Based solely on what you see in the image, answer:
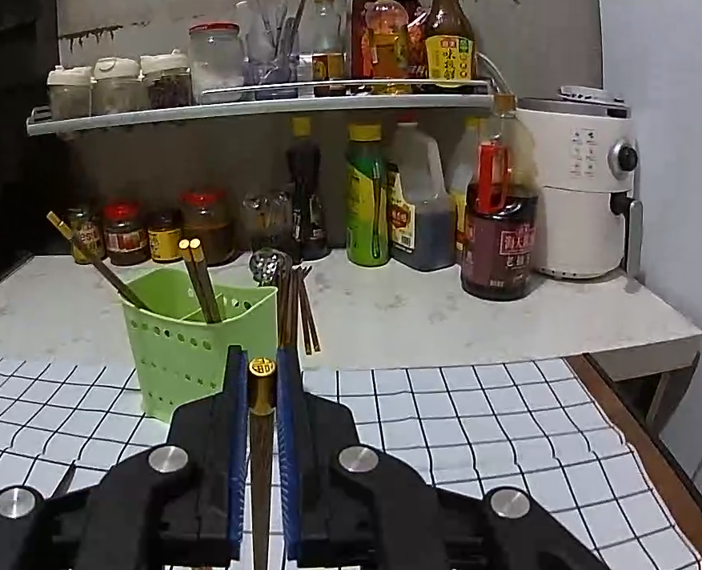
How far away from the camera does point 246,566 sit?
30.9 cm

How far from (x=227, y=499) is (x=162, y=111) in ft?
2.478

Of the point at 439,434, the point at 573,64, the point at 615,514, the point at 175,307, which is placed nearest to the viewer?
the point at 615,514

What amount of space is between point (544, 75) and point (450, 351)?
600mm

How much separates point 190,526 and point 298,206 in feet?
2.694

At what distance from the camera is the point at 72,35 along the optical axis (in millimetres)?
753

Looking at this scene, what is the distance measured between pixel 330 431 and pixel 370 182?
2.450ft

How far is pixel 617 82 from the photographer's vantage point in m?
0.786

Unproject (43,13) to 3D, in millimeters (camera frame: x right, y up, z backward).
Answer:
(-562, 512, -690)

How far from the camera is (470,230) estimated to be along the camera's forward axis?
726 millimetres

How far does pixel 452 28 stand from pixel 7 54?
2.735 feet

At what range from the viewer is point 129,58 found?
78.5cm

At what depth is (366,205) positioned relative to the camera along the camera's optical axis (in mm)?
834

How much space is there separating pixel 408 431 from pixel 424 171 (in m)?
0.488

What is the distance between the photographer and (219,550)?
6.3 centimetres

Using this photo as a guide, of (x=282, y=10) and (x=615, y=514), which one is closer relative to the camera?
(x=615, y=514)

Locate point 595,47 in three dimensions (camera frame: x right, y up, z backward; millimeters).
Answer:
(522, 456, -832)

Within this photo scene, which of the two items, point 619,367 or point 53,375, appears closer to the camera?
point 53,375

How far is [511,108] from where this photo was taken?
660 mm

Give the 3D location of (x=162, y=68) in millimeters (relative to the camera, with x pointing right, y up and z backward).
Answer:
(-302, 358, -714)

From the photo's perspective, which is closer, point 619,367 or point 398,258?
point 619,367

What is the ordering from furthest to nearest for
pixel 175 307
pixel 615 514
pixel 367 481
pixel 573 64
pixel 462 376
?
pixel 573 64, pixel 462 376, pixel 175 307, pixel 615 514, pixel 367 481

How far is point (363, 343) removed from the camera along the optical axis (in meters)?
0.625
